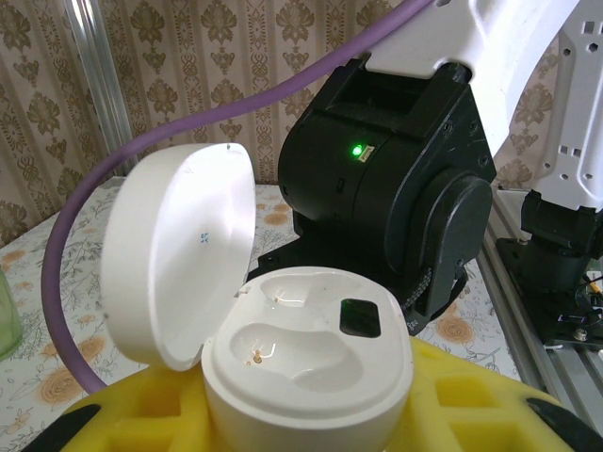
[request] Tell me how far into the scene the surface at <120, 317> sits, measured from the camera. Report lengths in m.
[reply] 0.069
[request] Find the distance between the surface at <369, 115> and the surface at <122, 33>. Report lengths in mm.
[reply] 750
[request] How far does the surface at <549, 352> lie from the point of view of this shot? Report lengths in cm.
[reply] 37.4
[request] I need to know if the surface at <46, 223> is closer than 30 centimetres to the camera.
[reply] no
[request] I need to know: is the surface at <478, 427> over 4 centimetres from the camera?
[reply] yes
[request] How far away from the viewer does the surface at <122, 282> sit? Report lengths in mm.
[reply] 68
